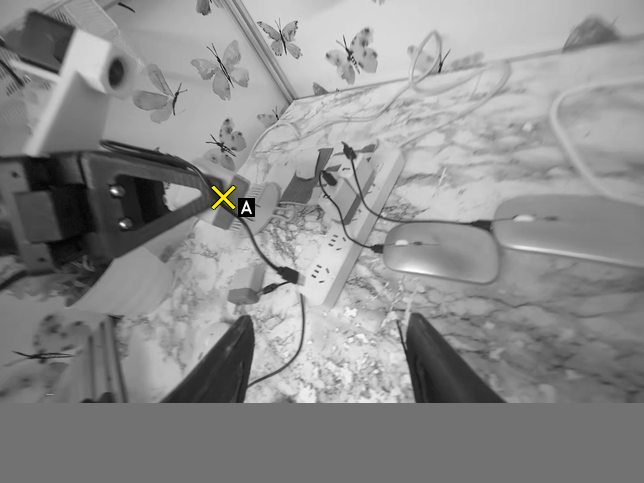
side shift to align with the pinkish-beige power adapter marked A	7.3 centimeters to the left
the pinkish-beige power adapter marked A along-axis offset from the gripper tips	8.2 centimeters
